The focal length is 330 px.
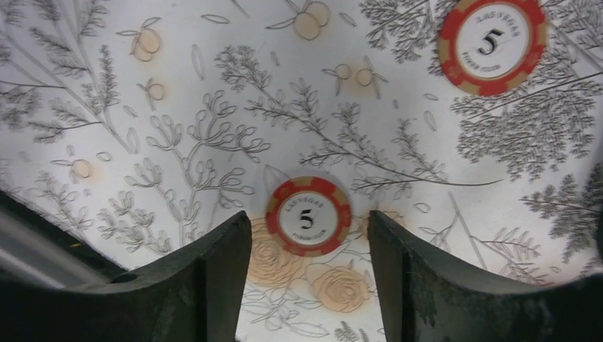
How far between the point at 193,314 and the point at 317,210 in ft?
0.270

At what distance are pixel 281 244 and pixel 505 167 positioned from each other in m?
0.107

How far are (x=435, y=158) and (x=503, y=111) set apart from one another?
32 mm

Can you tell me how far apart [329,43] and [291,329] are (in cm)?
14.2

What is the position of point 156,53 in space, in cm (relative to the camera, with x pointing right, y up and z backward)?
(-6.1, 4.9, -14.0)

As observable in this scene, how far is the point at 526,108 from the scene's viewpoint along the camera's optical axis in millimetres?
131

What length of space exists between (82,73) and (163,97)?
0.120 feet

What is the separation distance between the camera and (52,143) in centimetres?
15.6

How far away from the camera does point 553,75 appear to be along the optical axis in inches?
4.99

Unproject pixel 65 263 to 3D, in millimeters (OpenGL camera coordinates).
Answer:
(-124, -49, -174)

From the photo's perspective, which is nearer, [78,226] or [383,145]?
[383,145]

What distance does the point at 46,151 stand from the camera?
0.517ft

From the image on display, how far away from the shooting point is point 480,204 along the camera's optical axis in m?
0.144

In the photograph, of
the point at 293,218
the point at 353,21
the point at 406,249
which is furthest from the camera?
the point at 293,218

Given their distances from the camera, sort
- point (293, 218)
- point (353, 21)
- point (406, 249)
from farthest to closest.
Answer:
1. point (293, 218)
2. point (353, 21)
3. point (406, 249)

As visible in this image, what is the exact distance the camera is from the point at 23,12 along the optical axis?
5.54 inches

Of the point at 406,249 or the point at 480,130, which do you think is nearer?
the point at 406,249

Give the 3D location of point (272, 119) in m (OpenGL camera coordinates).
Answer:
(-0.012, 0.022, -0.143)

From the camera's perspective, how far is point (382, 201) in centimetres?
14.8

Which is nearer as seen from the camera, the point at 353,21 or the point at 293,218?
the point at 353,21

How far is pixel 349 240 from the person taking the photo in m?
0.155

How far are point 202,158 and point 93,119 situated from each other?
0.172 ft

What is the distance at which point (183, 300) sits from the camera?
73mm
